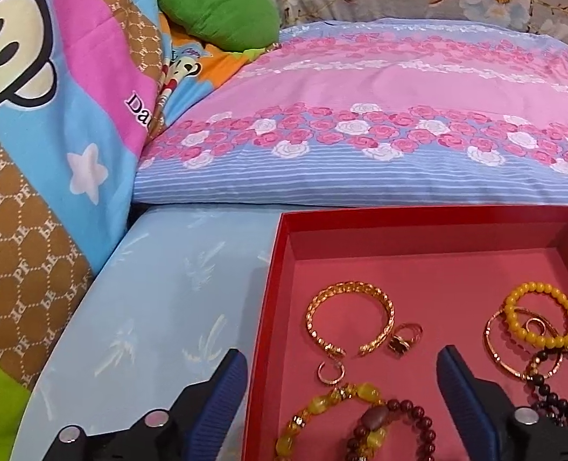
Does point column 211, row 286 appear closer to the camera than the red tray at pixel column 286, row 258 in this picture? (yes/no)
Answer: no
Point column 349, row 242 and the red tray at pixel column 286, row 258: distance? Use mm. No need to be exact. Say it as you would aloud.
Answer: fifty millimetres
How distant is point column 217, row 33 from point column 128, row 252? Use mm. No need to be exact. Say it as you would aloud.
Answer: five hundred twenty-seven millimetres
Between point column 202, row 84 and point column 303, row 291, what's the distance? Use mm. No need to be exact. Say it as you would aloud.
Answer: four hundred forty-four millimetres
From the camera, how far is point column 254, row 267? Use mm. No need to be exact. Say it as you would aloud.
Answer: two hundred seventy-three millimetres
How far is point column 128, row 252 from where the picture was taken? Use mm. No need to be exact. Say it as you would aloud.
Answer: three hundred twenty-three millimetres
